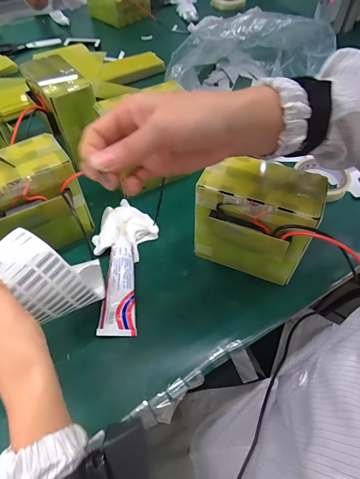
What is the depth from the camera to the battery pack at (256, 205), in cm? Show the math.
Edges: (195, 185), (322, 220)
Real size parallel to the image plane ≈ 17.2 cm
Size in the image = √((322 − 195)² + (220 − 185)²) = 132 px
Focal length ≈ 310 px
Distance from the camera = focal length × real size ÷ size in the image = 310 × 17.2 ÷ 132 = 40.4 cm
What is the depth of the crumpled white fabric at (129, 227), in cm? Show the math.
Edges: (129, 204), (94, 254)
Real size parallel to the image plane ≈ 9.4 cm
Size in the image = √((129 − 94)² + (254 − 204)²) = 61 px
Distance from the camera = focal length × real size ÷ size in the image = 310 × 9.4 ÷ 61 = 47.8 cm
